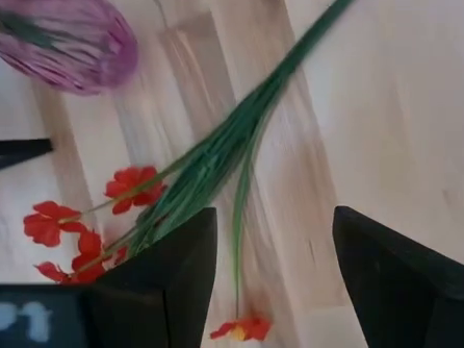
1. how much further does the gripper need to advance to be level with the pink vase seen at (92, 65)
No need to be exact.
0.11 meters
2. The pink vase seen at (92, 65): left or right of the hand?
Left
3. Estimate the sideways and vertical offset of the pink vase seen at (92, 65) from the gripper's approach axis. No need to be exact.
Left 0.10 meters and up 0.04 meters
